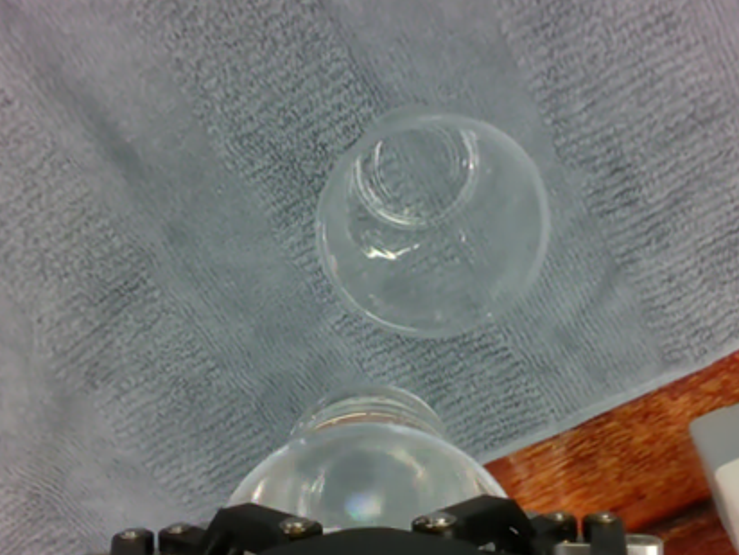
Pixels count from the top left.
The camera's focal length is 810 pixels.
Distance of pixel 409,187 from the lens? 34.9 cm
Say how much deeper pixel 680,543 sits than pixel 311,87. 9.4 cm
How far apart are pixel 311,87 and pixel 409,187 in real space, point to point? 5.9 cm
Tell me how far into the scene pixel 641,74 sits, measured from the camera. 32.9 cm
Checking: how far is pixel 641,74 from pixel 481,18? 6.9 cm
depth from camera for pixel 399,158 34.4 cm
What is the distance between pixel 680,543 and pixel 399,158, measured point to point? 25.8 cm
